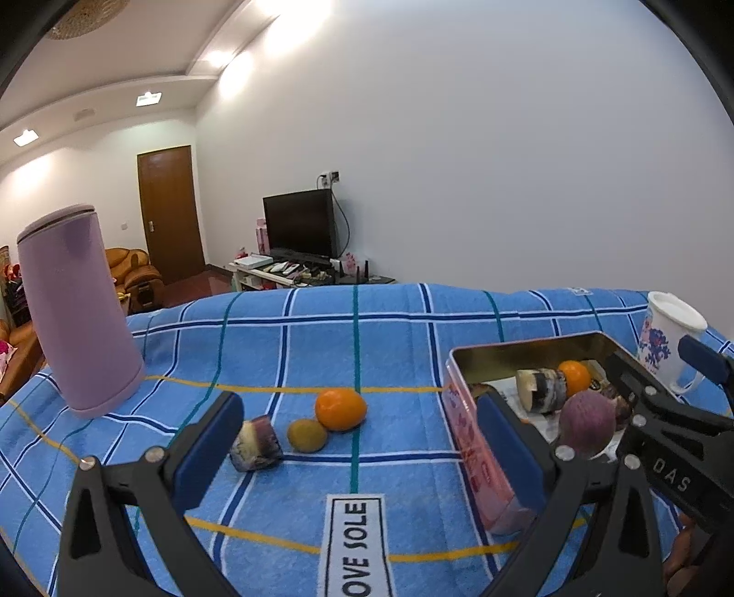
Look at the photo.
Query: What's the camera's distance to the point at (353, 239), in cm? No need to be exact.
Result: Around 174 centimeters.
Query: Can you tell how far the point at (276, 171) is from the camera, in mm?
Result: Around 2065 millimeters.
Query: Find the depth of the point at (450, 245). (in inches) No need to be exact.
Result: Around 52 inches.
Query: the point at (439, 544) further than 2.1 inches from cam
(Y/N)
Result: Y.
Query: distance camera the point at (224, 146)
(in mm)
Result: Around 2605 millimeters.
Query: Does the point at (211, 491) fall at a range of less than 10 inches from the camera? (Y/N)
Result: Y.
